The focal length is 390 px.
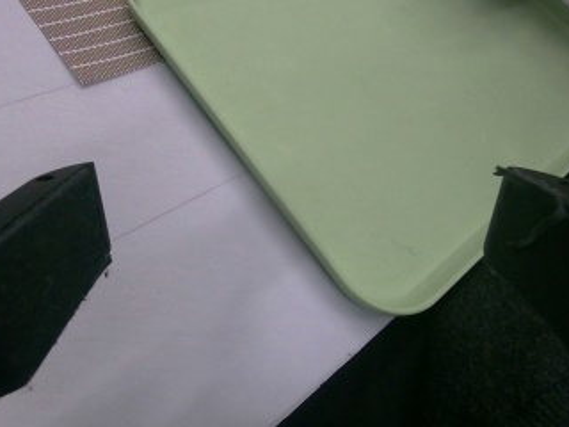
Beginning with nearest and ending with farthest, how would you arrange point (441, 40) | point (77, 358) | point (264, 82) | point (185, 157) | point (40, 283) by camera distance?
point (40, 283), point (77, 358), point (185, 157), point (264, 82), point (441, 40)

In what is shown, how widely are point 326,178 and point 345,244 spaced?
0.040 m

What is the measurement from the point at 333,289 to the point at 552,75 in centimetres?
29.1

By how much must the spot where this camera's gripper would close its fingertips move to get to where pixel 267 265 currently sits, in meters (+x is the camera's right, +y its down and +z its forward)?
(-0.009, 0.030, 0.082)

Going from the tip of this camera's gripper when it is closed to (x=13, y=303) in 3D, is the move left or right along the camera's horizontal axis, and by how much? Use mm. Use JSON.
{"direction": "left", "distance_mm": 44}

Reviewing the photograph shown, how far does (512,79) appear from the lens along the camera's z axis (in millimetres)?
316

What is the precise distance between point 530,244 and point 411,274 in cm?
13.5

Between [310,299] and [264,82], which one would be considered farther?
[264,82]

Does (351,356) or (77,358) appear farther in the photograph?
(351,356)

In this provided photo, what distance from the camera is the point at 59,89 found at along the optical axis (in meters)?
0.201

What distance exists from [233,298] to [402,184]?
0.405 feet

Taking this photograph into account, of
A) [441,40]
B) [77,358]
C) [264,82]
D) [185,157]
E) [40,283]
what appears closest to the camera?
[40,283]

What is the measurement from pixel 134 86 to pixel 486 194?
225 mm

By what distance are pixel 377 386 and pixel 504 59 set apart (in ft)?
0.931

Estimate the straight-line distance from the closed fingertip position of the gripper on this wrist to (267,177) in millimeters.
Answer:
98

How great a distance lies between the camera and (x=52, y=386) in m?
0.142

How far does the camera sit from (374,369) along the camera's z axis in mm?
207

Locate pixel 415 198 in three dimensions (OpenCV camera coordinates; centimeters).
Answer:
(7.7, -0.9, 23.2)

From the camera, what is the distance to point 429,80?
11.24 inches

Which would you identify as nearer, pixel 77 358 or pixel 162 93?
pixel 77 358

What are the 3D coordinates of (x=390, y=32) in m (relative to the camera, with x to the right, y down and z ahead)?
(0.081, -0.139, 0.299)

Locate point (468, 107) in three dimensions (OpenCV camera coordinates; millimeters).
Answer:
(133, -77, 284)

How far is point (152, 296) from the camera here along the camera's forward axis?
0.549 feet

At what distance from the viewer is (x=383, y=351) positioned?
216mm

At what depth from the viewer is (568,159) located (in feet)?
0.933

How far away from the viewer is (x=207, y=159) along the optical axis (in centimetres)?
20.8

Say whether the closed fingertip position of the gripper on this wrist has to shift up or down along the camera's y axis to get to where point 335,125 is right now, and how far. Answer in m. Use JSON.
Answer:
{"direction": "up", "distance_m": 0.050}
